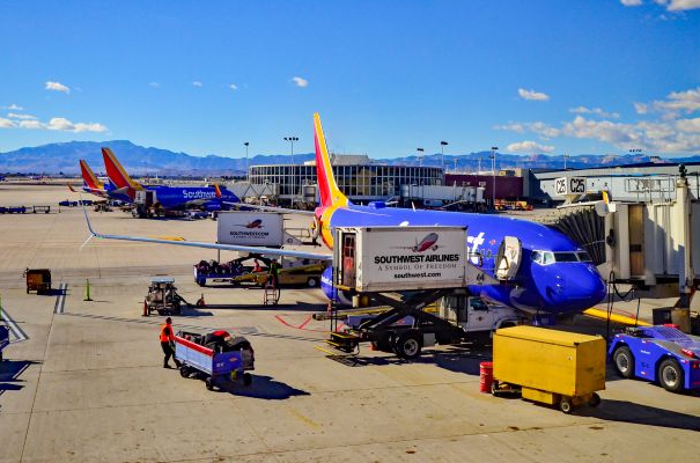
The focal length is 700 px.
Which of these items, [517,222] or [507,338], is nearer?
[507,338]

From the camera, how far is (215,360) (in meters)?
20.3

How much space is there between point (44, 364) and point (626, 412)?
18409mm

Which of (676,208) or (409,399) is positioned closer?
(409,399)

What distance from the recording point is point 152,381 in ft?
70.6

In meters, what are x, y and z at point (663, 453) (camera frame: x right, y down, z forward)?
(7.02, 4.96, 15.68)

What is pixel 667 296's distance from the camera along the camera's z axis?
29.3m

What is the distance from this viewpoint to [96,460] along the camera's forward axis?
14976 millimetres

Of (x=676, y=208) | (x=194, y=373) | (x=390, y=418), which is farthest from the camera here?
(x=676, y=208)

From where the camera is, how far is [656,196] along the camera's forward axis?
48.7 metres

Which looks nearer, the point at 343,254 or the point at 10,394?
the point at 10,394

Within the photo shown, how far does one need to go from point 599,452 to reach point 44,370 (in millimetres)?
17048

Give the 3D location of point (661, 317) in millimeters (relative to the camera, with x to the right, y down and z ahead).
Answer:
(11742, 3254, 26456)

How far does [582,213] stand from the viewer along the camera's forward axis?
30263mm

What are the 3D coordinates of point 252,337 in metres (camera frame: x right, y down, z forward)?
(-3.96, 4.31, 28.56)

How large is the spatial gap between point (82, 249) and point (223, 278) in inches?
986

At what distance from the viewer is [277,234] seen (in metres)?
44.9

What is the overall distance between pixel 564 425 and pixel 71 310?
2513cm

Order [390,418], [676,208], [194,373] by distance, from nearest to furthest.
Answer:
[390,418], [194,373], [676,208]

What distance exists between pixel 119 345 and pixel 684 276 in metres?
21.1

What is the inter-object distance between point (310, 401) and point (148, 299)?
16877 mm

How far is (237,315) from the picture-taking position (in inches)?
1317

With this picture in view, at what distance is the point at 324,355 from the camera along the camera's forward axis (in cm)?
2524
